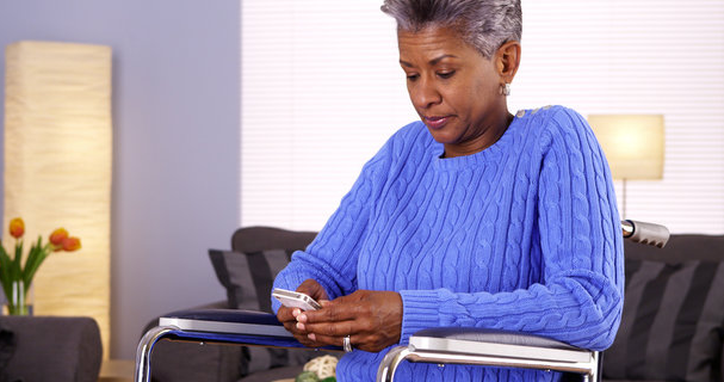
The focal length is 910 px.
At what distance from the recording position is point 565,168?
1306 mm

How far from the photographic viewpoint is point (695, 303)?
10.3 feet

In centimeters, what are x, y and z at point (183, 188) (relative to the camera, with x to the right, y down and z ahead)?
(-93, -2, 468)

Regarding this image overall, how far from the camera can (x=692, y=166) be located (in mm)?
4349

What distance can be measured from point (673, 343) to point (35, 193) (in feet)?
9.35

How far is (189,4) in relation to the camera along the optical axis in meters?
4.68

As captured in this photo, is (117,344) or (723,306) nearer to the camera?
(723,306)

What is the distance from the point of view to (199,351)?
3112mm

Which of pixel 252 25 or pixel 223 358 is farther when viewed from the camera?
pixel 252 25

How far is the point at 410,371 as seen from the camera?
1.35 meters

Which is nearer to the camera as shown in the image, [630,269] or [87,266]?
[630,269]

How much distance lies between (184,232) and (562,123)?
355cm

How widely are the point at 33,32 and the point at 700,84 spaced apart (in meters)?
3.37

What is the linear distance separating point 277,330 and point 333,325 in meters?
0.22

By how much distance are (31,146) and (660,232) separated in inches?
137

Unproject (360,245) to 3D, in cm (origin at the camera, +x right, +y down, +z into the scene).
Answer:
(0, 9, 157)

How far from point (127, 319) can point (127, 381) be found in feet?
3.89

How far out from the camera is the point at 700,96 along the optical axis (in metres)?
4.34

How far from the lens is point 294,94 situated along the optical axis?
15.2 ft

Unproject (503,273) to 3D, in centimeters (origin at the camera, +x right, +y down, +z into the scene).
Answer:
(21, 12, 133)

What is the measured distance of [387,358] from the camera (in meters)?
1.11
